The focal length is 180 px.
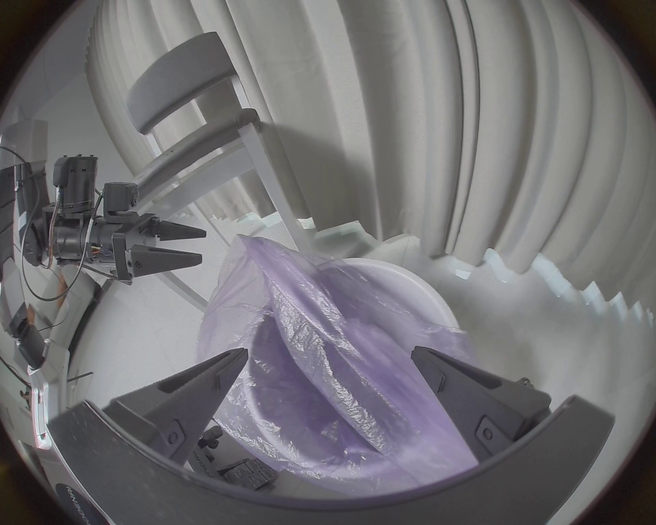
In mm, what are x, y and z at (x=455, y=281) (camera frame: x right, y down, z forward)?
(339, 49, 401)

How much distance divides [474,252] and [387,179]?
0.28 metres

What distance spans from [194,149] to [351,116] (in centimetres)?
32.0

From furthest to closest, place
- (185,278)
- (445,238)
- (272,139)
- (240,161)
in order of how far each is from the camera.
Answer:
(185,278) → (272,139) → (445,238) → (240,161)

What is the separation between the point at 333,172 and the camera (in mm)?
484

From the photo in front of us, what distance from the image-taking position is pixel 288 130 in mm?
379

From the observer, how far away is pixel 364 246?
574 millimetres

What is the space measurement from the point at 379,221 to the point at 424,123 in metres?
0.27

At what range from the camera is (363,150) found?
1.157ft

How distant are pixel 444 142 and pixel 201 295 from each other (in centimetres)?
89.0

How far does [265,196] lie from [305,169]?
383mm

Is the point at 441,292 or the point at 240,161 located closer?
the point at 240,161

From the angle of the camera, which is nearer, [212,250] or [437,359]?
[437,359]

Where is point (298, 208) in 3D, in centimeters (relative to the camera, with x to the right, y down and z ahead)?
(-11.8, -22.2, 69.1)

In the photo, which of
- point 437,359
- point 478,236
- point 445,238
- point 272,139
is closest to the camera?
point 437,359

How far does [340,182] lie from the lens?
51.0 cm

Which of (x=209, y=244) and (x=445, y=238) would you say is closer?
(x=445, y=238)

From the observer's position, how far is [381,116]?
282 millimetres

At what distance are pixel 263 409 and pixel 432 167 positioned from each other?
1.500 feet

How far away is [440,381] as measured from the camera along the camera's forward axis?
2.40 inches

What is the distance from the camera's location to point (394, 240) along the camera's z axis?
55.3cm

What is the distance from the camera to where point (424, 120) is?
265 mm

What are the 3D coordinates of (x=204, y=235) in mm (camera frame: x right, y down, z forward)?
(-191, -43, 237)
